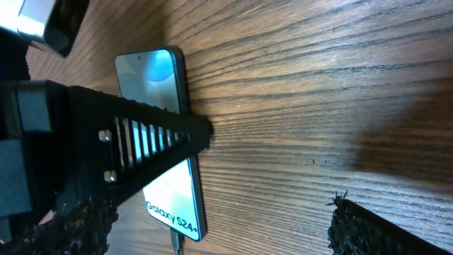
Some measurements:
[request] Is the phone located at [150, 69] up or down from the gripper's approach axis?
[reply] Up.
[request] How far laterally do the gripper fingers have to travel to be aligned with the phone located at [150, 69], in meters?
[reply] Left by 0.053 meters.
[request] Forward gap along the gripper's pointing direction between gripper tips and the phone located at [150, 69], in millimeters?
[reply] 92 millimeters.
